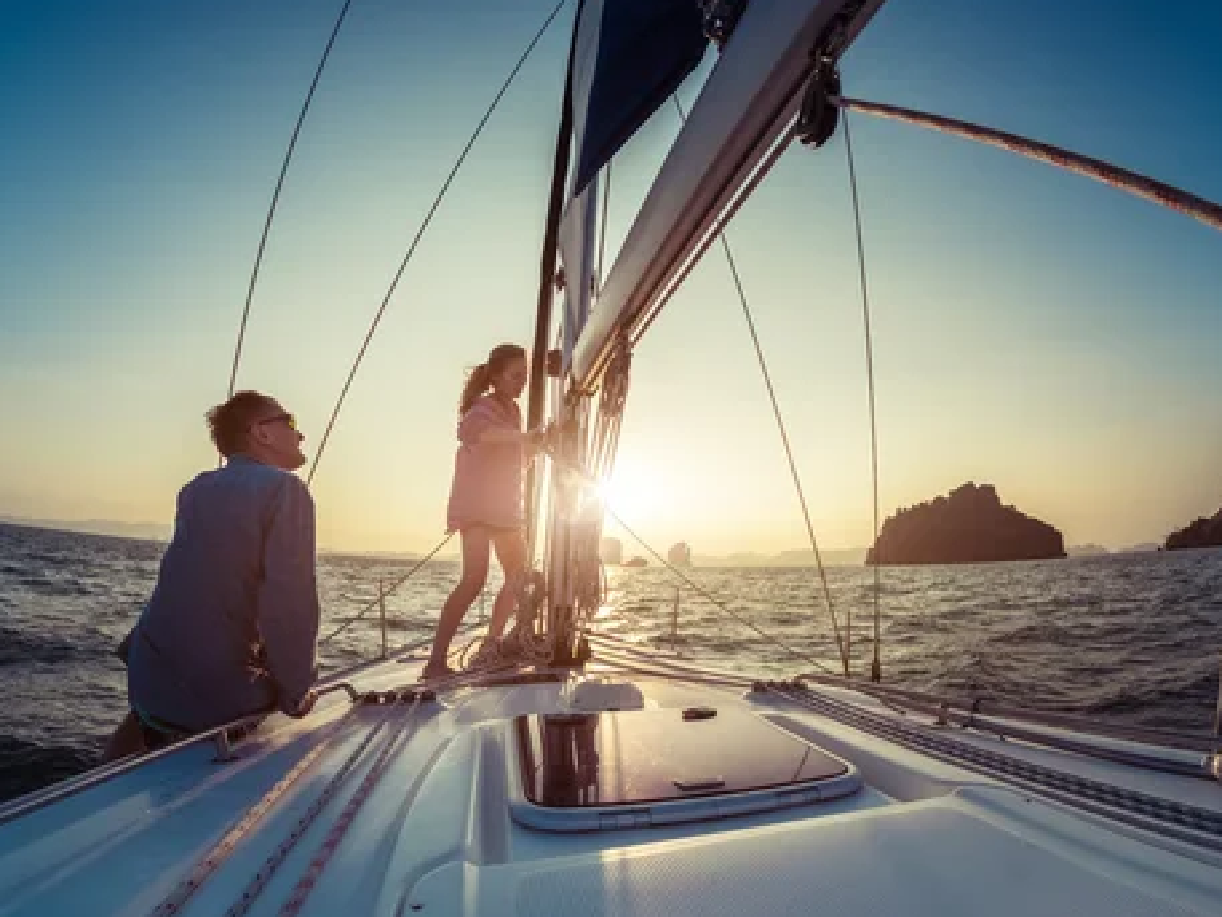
Estimate how far from the lens the deck hatch is. Reply in plain English.
=> Somewhere near 1.54 m.
how long is the thing, the deck hatch
Reply in plain English.
=> It's about 0.66 m long.
Tell me the actual length of the woman standing on deck. Reply in plain English.
=> My estimate is 1.32 m.
